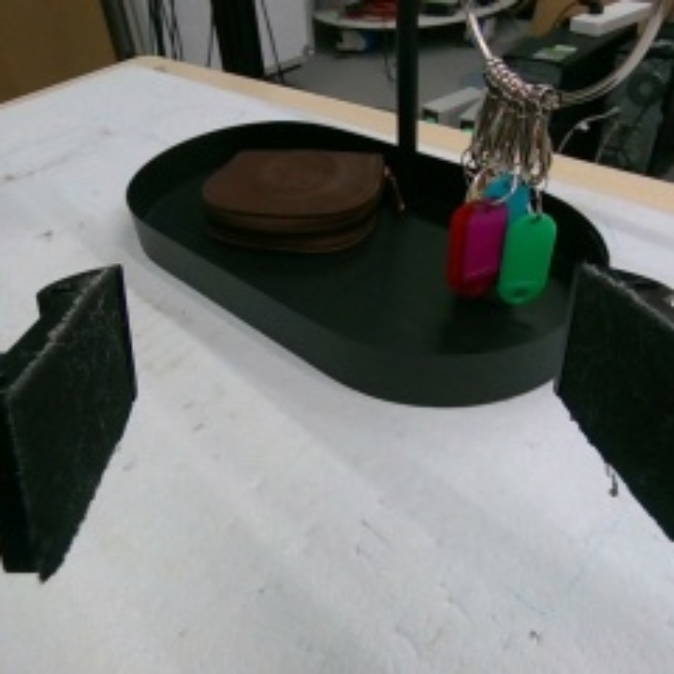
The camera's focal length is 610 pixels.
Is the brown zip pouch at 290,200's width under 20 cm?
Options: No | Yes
Yes
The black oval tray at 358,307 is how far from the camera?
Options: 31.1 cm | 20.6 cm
31.1 cm
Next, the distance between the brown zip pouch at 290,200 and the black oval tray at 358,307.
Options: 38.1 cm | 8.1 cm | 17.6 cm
8.1 cm
